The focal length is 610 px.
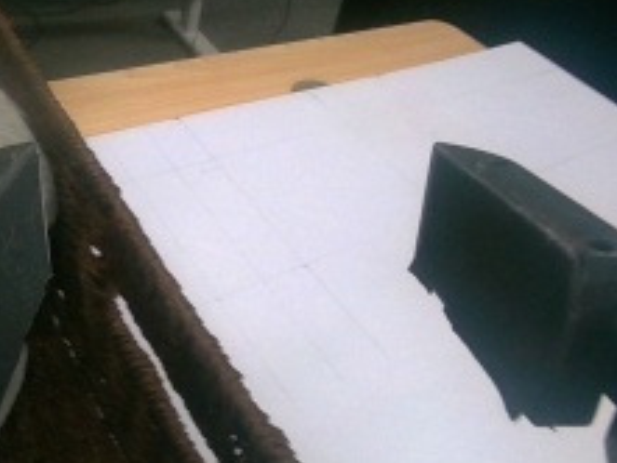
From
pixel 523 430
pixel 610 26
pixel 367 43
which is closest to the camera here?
pixel 523 430

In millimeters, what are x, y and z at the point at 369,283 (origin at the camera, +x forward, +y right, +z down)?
(359, 33, 30)

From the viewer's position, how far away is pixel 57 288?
272mm

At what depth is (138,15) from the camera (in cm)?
187.1

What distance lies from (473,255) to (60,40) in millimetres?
1814

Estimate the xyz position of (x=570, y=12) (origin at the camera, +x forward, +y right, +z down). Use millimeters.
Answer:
(1130, 445, -379)

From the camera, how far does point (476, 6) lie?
1.292m

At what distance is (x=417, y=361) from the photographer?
32.8 cm

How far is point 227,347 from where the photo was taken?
29.9 centimetres

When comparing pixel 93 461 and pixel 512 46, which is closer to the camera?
pixel 93 461

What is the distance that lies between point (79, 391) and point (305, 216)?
0.594 feet

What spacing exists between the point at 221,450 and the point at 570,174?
418 mm

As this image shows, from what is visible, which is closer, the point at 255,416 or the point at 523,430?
the point at 255,416

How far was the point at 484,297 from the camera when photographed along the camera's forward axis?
99 millimetres

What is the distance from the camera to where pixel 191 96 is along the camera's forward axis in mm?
478

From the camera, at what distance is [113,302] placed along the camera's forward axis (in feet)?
0.693

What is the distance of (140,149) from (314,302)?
0.510 ft
